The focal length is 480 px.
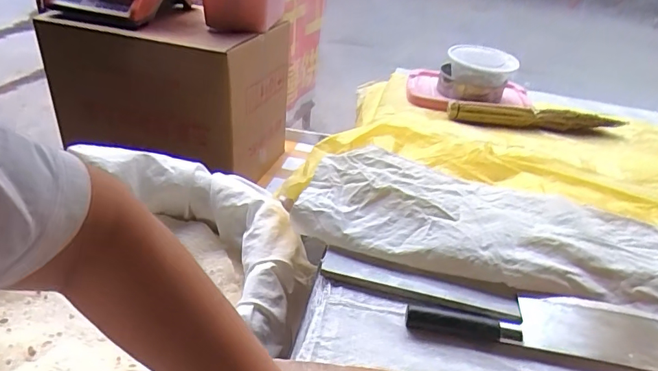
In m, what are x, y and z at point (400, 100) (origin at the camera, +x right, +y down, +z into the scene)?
(0.151, -0.178, 1.005)

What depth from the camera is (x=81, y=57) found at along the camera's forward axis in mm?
1103

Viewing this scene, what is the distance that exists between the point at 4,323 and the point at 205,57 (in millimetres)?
600

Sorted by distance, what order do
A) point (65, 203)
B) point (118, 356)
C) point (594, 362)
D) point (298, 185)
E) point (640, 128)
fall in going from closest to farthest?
point (65, 203) < point (594, 362) < point (118, 356) < point (298, 185) < point (640, 128)

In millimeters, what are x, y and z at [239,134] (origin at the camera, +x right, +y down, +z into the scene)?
(-218, -123, 1157)

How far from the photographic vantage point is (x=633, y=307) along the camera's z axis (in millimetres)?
530

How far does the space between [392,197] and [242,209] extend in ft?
0.776

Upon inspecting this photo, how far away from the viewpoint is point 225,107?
41.74 inches

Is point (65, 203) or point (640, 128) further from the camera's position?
point (640, 128)

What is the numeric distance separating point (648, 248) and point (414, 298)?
0.309m

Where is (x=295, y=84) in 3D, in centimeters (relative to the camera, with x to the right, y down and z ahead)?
(-11.9, -35.9, 170.1)

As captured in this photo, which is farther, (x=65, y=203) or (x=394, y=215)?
(x=394, y=215)

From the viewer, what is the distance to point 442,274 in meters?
0.549

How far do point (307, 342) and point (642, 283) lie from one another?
15.27 inches

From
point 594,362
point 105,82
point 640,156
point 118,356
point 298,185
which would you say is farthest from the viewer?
point 105,82

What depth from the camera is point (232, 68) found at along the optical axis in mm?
1008

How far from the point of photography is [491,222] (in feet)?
1.936

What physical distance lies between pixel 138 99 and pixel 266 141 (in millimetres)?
321

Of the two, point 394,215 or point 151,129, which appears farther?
point 151,129

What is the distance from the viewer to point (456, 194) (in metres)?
0.636

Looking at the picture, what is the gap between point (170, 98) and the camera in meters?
1.105

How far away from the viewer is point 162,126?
3.867 feet

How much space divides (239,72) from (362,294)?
651 mm
